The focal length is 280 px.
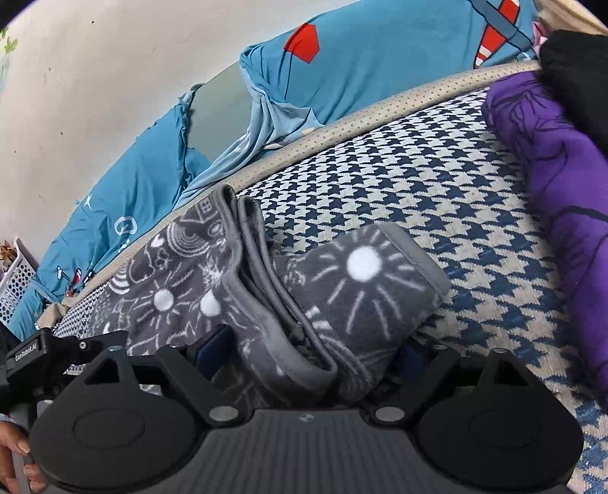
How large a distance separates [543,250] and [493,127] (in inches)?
4.31

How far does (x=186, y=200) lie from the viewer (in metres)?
0.44

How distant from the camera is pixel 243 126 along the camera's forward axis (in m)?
0.38

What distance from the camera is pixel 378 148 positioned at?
28.6 cm

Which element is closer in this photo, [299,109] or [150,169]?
[299,109]

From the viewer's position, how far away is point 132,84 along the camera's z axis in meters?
0.40

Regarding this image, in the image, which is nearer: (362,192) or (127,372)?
(127,372)

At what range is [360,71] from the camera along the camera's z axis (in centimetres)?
31.8

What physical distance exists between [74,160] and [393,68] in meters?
0.72

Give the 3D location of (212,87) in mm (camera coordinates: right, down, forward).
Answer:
(-145, -275, 362)

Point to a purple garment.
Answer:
(550, 182)

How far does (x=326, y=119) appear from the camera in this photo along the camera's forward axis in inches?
14.23

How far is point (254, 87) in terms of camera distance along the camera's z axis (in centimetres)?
34.0

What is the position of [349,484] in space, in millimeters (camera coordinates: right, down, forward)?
(8, 38, 38)

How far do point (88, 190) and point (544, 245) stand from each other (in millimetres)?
851

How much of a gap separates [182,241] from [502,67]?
464 mm

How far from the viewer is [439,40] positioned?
26.9 cm

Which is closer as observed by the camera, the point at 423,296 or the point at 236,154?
the point at 423,296
